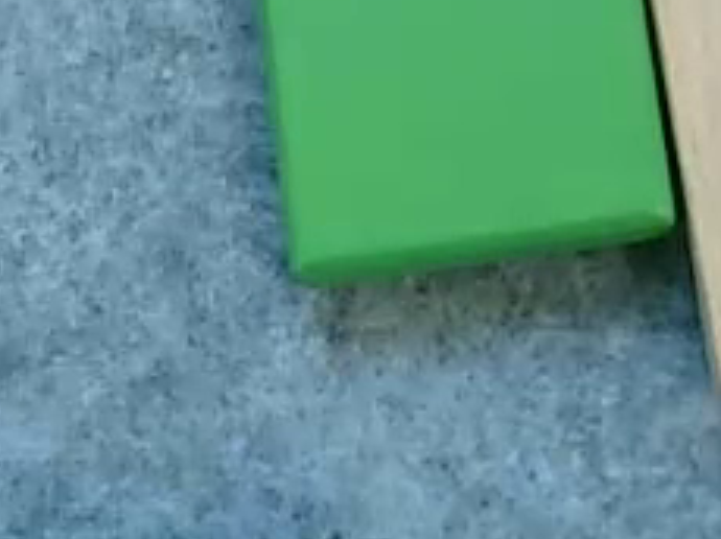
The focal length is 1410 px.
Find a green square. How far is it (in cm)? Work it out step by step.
Location: (465, 73)
Edge pixels: (267, 101), (651, 43)
Apparent span = sqrt((651 - 267)^2 + (101 - 43)^2) = 388 px
Real span ≈ 3.4 cm
Depth = focal length * real span / apparent span = 1410 * 3.4 / 388 = 12.4 cm
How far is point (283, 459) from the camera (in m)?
0.132
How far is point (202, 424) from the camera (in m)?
0.134
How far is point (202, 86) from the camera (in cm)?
13.6
